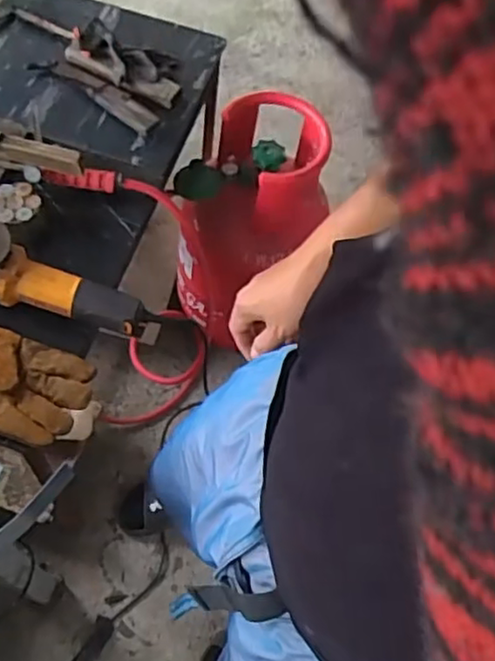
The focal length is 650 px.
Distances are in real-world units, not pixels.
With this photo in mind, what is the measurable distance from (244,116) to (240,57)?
3.165 feet

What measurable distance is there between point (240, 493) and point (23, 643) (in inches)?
37.38

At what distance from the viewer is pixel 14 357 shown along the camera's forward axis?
2.832 ft

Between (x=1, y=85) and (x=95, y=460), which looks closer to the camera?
(x=1, y=85)

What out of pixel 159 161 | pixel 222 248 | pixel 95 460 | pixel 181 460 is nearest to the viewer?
pixel 181 460

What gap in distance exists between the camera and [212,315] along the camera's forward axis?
4.607 feet

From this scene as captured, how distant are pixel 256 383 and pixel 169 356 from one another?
991 millimetres

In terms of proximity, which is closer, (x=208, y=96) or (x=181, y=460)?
(x=181, y=460)

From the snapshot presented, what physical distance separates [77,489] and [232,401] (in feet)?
2.907

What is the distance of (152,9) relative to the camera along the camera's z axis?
2.487m

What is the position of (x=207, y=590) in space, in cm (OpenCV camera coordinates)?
(-3.1, 20.6, 49.6)

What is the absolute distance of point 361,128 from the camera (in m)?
1.992

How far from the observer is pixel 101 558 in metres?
1.328

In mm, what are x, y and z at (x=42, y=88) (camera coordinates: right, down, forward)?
(-345, -398, 1129)

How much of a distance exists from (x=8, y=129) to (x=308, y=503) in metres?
0.898

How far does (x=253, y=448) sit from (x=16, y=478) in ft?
2.961

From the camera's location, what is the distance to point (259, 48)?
6.950 ft

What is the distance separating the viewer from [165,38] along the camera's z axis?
1211 mm

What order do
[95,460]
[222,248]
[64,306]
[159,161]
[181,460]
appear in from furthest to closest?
[95,460]
[222,248]
[159,161]
[64,306]
[181,460]

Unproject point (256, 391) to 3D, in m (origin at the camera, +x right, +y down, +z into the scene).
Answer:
(0.007, 0.054, 0.569)

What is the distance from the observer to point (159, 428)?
1.476 meters

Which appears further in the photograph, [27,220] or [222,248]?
[222,248]

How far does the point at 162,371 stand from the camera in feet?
5.107
